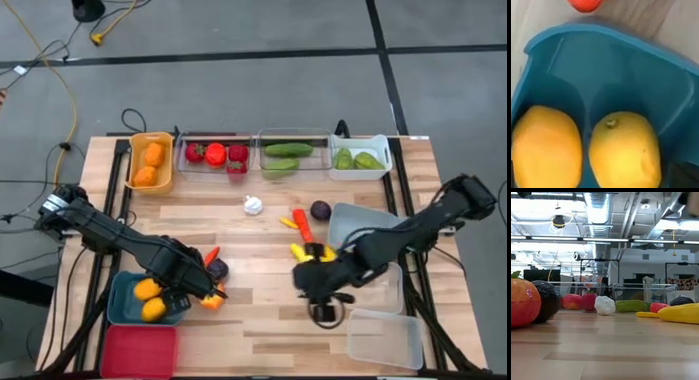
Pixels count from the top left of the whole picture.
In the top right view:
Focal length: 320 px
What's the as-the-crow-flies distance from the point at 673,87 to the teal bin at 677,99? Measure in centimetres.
The real-world distance between the point at 673,87 and the teal bin at 677,99 is approximately 1.2 cm.
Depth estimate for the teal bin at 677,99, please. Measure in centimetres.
In this image, the depth of the teal bin at 677,99 is roughly 25.8 cm.
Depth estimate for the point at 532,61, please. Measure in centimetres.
The range from the camera to the point at 532,61 is 17.6 cm.
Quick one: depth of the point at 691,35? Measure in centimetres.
Relative to the camera, the point at 691,35 sits at a depth of 23.8 cm.
